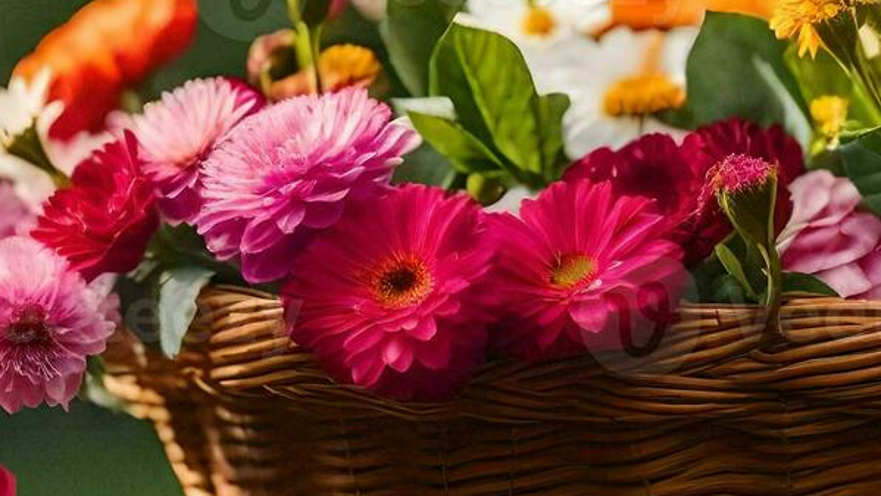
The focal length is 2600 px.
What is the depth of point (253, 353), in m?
0.697
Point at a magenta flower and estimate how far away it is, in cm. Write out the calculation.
Location: (294, 175)
Endpoints: (206, 240), (387, 111)
Span in the image = √((387 − 206)² + (240 − 111)²) = 222 px
Actual span ≈ 6.0 cm
Distance from the camera = focal length × actual span ÷ span in the image = 2600 × 6.0 ÷ 222 = 70.3 cm
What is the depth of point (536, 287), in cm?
67.6
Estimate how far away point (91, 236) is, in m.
0.715
